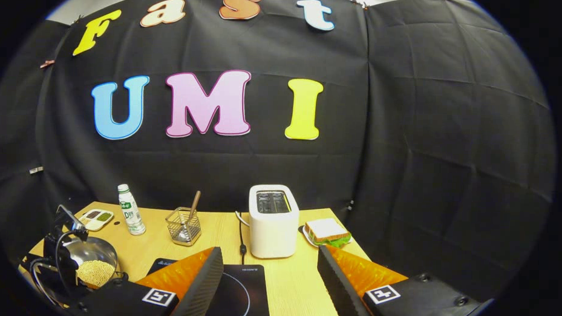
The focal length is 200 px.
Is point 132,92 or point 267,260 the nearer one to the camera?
point 267,260

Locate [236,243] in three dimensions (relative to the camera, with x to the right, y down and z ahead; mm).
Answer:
(-138, 309, 558)

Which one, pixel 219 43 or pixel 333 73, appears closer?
pixel 219 43

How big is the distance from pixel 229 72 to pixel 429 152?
0.984 meters

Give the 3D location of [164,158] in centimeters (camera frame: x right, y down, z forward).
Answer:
(-52.8, 0.1, 77.6)

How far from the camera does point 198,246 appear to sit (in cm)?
51.8

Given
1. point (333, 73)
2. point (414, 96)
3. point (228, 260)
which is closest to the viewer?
point (228, 260)

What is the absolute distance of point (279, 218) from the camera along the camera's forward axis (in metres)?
0.450

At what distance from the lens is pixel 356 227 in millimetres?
1027

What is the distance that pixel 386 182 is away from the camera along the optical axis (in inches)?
35.24

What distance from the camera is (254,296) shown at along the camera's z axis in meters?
0.291

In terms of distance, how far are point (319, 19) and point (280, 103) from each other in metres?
0.632

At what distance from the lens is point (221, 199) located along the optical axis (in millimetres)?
889

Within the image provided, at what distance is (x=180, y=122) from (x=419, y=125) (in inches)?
42.91

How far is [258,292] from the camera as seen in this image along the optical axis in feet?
1.007

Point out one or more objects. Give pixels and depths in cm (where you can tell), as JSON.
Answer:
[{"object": "pot", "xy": [90, 262]}, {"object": "cooktop", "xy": [232, 310]}, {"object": "sandwich", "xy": [327, 233], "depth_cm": 53.5}]

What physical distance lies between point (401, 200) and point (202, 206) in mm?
984

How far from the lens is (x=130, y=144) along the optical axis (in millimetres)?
703
